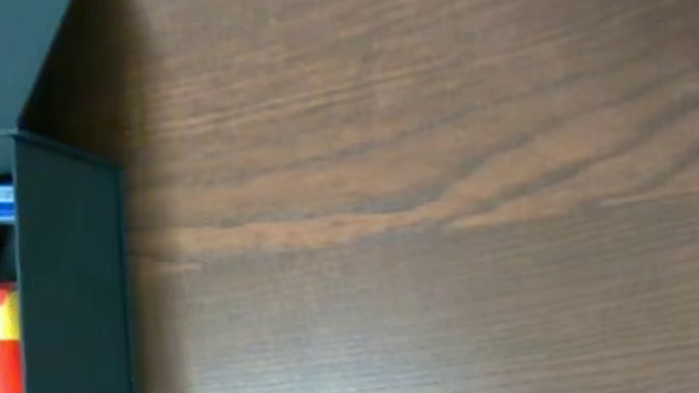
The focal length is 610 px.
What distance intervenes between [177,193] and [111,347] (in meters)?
0.09

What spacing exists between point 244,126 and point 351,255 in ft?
0.32

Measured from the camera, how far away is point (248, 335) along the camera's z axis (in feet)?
1.09

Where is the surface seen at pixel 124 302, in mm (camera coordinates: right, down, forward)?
(-129, 61, 347)

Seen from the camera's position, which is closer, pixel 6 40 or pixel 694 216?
pixel 694 216

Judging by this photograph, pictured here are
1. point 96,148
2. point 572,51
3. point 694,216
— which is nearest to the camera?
point 694,216

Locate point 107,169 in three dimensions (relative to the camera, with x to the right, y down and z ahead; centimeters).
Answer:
(-13.9, -1.5, 35.4)

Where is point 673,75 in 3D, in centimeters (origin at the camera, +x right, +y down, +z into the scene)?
(15.6, -5.8, 29.2)

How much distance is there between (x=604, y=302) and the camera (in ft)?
0.94

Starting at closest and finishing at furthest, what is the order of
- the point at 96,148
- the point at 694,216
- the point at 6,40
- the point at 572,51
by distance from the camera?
1. the point at 694,216
2. the point at 572,51
3. the point at 6,40
4. the point at 96,148

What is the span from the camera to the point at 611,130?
296mm

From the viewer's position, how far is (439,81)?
32.3 cm

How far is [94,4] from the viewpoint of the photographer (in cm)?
39.0

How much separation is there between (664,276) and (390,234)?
0.435ft

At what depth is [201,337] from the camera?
13.31 inches

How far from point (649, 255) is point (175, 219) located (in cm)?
25.2

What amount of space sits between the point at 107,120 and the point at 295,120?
0.12 meters

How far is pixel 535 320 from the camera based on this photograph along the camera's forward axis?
0.959ft

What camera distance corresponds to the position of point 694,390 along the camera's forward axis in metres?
0.27

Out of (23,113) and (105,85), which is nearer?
(23,113)

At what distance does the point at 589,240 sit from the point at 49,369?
0.27m

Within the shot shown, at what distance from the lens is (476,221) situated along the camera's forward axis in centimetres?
30.7

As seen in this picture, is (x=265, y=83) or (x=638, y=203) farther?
(x=265, y=83)
